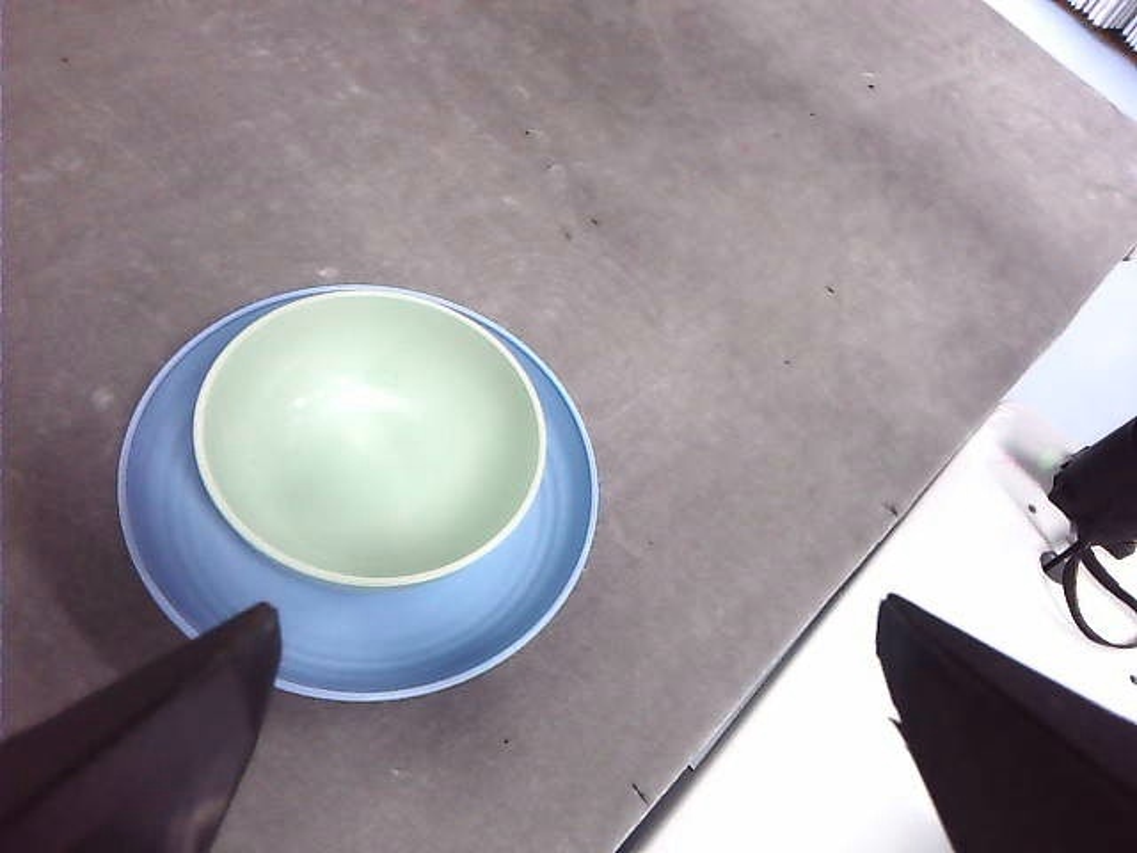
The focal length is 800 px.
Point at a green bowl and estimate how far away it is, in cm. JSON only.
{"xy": [368, 436], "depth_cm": 38.1}
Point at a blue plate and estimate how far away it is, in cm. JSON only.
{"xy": [553, 535], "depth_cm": 37.5}
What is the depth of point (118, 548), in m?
0.333
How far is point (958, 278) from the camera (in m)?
0.592
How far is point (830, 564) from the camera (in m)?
0.428
